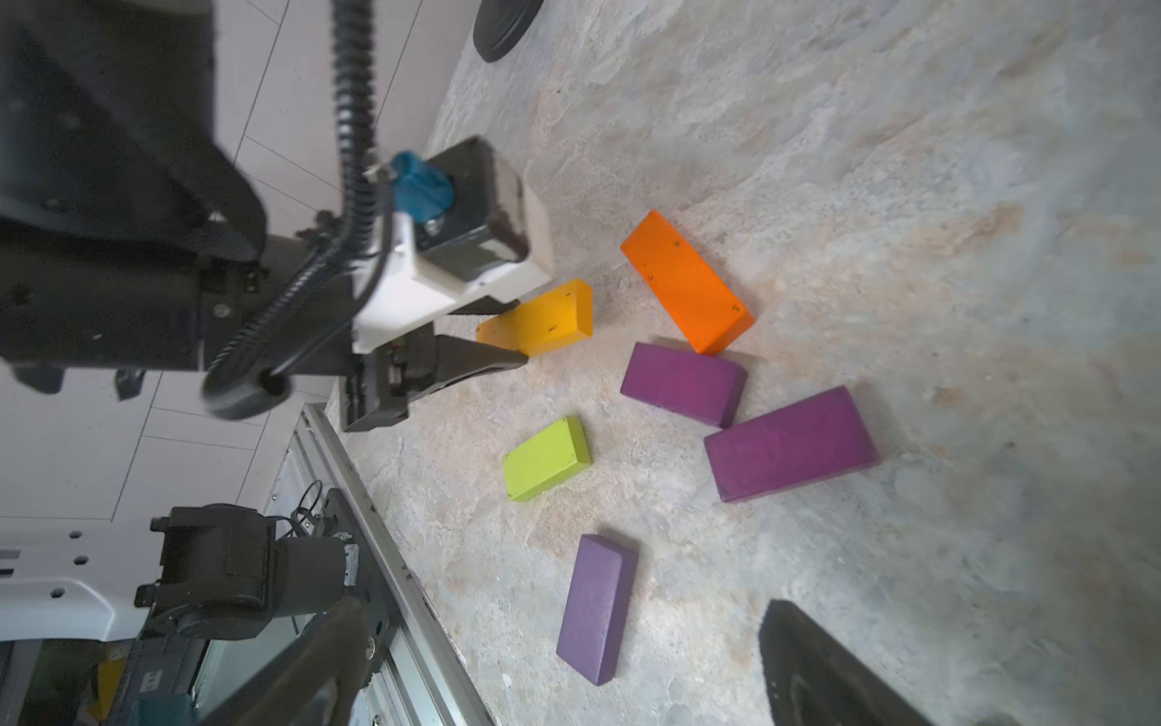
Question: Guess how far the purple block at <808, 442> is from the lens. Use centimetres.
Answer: Roughly 16cm.

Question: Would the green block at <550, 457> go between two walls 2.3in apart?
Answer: Yes.

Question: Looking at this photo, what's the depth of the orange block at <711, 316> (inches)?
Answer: Roughly 8in.

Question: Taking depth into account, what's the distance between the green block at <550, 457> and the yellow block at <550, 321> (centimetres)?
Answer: Roughly 8cm.

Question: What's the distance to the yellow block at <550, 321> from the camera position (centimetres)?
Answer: Roughly 24cm.

